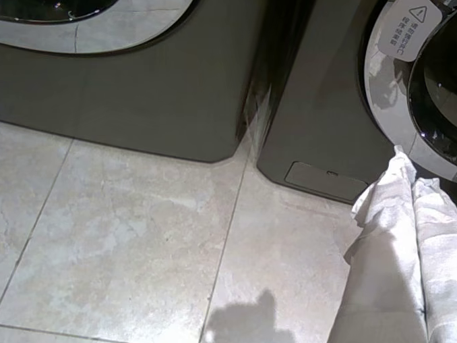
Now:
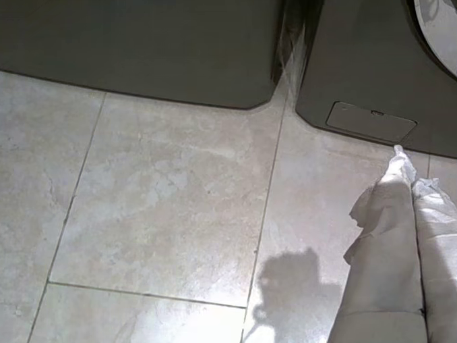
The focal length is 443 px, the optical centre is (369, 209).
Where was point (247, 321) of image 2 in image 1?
out of view
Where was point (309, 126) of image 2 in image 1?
[268, 181]
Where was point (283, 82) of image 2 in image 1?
[246, 139]
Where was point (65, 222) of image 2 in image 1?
[17, 263]
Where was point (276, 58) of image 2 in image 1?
[242, 117]
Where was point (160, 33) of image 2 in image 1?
[136, 93]
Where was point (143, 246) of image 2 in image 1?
[96, 289]
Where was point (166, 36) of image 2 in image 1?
[141, 96]
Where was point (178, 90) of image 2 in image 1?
[146, 142]
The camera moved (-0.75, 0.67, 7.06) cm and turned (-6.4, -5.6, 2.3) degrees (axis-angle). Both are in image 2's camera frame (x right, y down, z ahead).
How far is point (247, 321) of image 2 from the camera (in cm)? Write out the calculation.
Same point in image 1: out of view, so can't triangulate
Depth ~ 83.3 cm
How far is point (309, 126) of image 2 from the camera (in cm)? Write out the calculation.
Same point in image 1: (268, 181)
Lens distortion: small
Corrected for the turn = (268, 181) rotated by (6.4, 5.6, -2.3) degrees = (310, 135)
Disparity in y = 135 - 126 = 9 px, too small to triangulate
Depth ~ 95.5 cm
